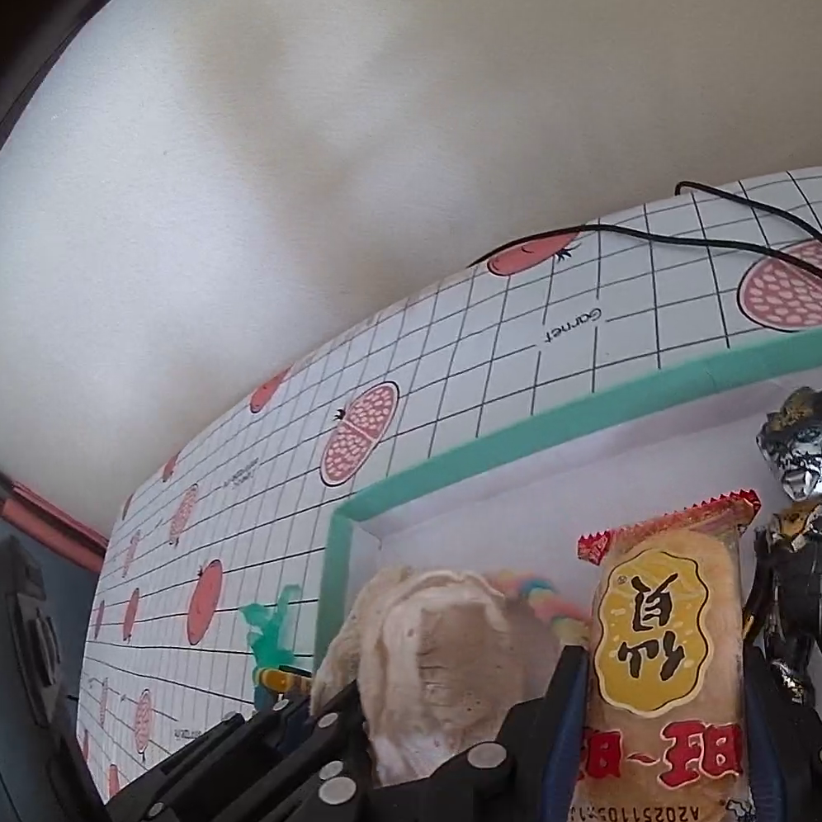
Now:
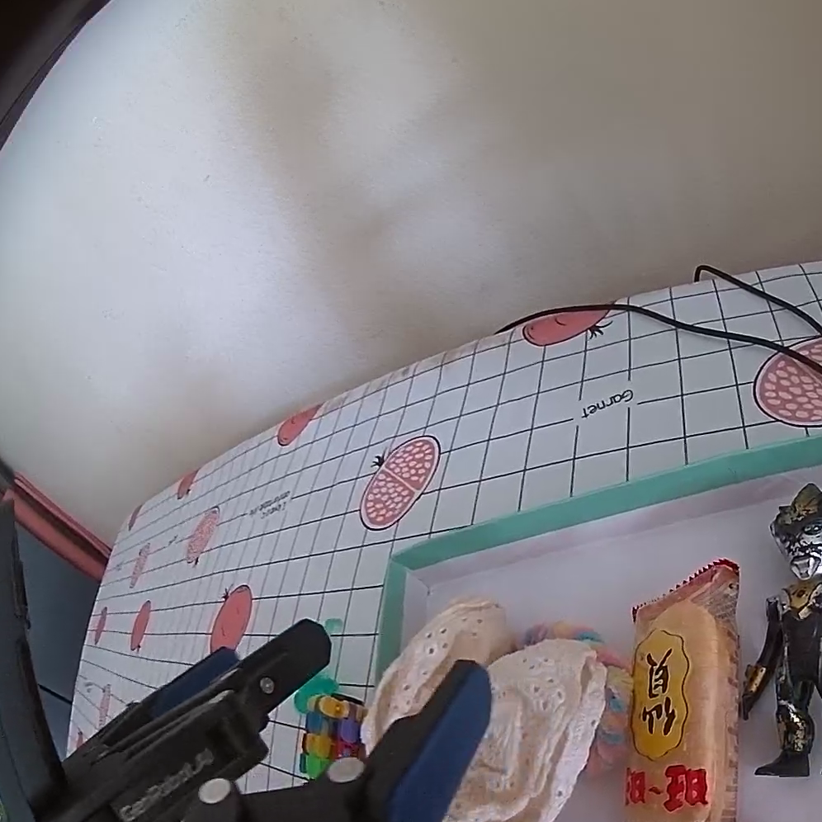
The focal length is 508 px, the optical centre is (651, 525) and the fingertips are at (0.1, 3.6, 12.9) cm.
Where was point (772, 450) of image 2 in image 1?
[758, 349]
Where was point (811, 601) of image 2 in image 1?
[808, 526]
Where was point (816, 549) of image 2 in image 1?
[813, 460]
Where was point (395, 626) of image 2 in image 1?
[339, 588]
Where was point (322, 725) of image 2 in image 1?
[267, 700]
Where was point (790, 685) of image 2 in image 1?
[782, 639]
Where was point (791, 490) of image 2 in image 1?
[782, 396]
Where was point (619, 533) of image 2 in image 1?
[582, 462]
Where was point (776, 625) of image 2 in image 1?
[765, 560]
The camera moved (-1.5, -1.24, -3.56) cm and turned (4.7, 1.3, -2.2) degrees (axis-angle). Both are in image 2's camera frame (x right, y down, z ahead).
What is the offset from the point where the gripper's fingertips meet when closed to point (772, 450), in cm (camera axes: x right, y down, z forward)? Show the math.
Match in image 1: (758, 349)
Lens distortion: too large to triangulate
Depth by eye ≈ 18.8 cm
Right of the camera ≈ 4.6 cm
Down from the camera ≈ -2.9 cm
Offset = (right, down, depth) − fingertips = (4.6, -2.9, 18.8) − (0.1, 3.6, 12.9) = (4.5, -6.5, 5.9) cm
Between the fingers? no
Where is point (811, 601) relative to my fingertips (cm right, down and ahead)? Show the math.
Match in image 1: (808, 526)
Lens distortion: too large to triangulate
Depth by eye ≈ 15.3 cm
Right of the camera ≈ 5.0 cm
Down from the camera ≈ 2.4 cm
Offset = (right, down, depth) − fingertips = (5.0, 2.4, 15.3) − (0.1, 3.6, 12.9) = (4.9, -1.2, 2.4) cm
Between the fingers? no
